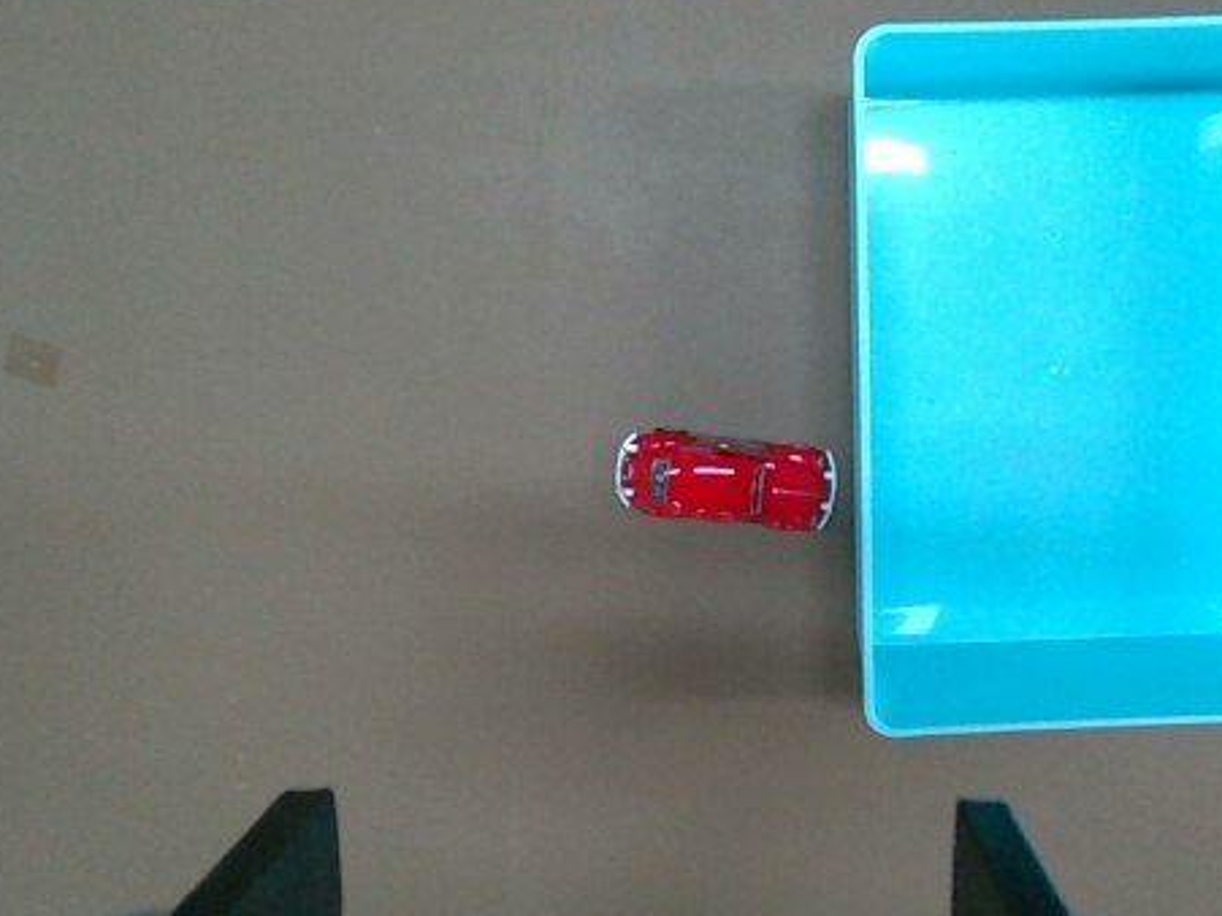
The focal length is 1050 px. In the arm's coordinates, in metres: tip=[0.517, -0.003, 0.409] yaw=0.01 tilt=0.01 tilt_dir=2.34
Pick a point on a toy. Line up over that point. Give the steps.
Toy: pixel (724, 481)
Where the gripper would land: (703, 484)
Gap right in the image ≈ 0.011 m
Gap up in the image ≈ 0.001 m
Image right, in the arm's axes = (cos(yaw), sin(yaw)) = (cos(0.01), sin(0.01)) = (1.000, 0.010)
Image up, in the arm's axes = (-sin(yaw), cos(yaw)) = (-0.010, 1.000)
Move = gap right × image right + gap up × image up = 0.011 × (1.000, 0.010) + 0.001 × (-0.010, 1.000) = (0.011, 0.001) m
Goal = tip + move = (0.517, -0.003) + (0.011, 0.001) = (0.528, -0.002) m
Distance to move = √(0.011² + 0.001²) = 0.011 m
Lined up already (within 0.02 m)? 0.011 < 0.02, so yes
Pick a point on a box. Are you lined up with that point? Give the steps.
Box: pixel (1123, 714)
Where the gripper would land: (703, 484)
Gap right in the image ≈ 0.200 m
Gap up in the image ≈ -0.106 m
Image right, in the arm's axes = (cos(yaw), sin(yaw)) = (cos(0.01), sin(0.01)) = (1.000, 0.010)
Image up, in the arm's axes = (-sin(yaw), cos(yaw)) = (-0.010, 1.000)
Move = gap right × image right + gap up × image up = 0.200 × (1.000, 0.010) + (-0.106) × (-0.010, 1.000) = (0.201, -0.104) m
Goal = tip + move = (0.517, -0.003) + (0.201, -0.104) = (0.718, -0.107) m
Distance to move = √(0.201² + (-0.104)²) = 0.226 m
Lined up (within 0.02 m)? 0.226 ≥ 0.02, so no
